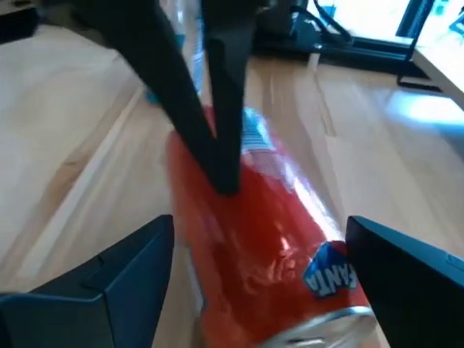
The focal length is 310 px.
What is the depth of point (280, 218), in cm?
10.9
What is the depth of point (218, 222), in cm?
11.5
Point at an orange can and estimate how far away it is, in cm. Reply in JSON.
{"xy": [280, 295], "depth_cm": 9.6}
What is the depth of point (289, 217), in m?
0.110
